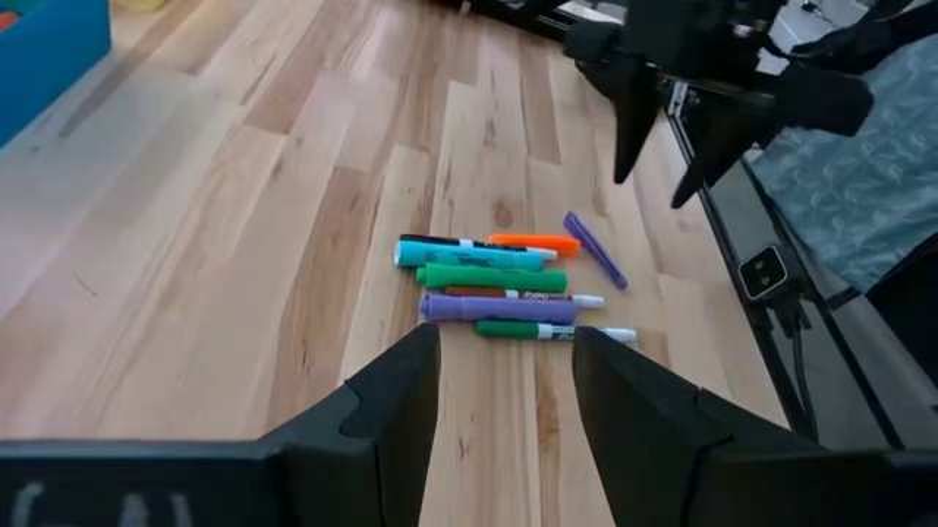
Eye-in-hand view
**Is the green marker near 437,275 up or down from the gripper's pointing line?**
Down

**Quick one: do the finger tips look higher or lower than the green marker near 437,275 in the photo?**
Lower

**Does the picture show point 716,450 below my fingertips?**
Yes

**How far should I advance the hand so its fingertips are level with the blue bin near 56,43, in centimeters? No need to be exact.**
27 centimeters

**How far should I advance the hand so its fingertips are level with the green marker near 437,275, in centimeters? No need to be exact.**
23 centimeters

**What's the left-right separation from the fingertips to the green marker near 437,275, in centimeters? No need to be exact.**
Left: 4 centimeters

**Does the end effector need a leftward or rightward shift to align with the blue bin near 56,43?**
Left

